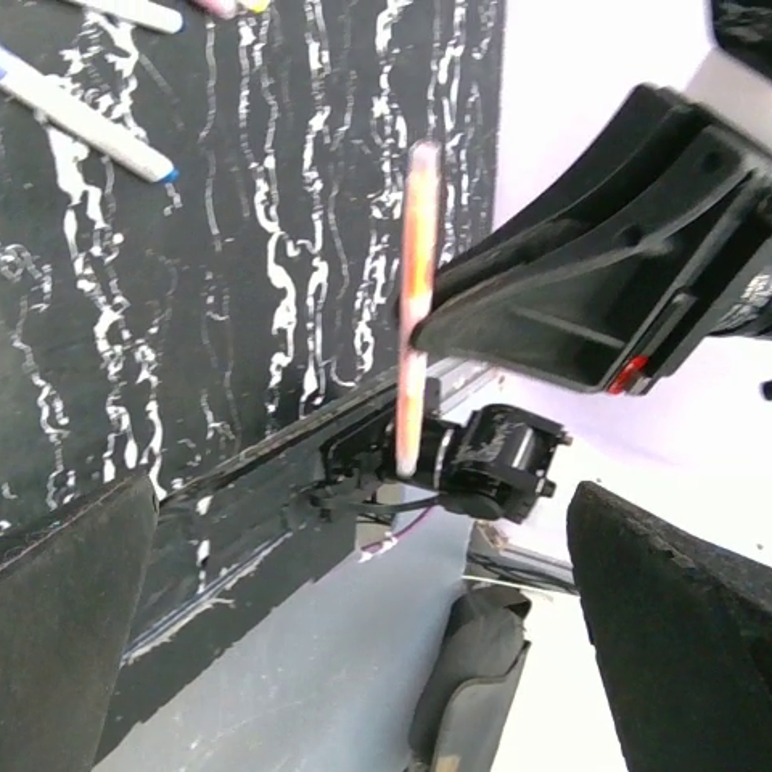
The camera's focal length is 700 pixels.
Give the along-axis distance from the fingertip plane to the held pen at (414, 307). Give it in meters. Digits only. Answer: 0.095
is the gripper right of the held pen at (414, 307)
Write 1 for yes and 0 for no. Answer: 0
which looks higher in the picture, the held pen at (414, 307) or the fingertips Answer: the held pen at (414, 307)
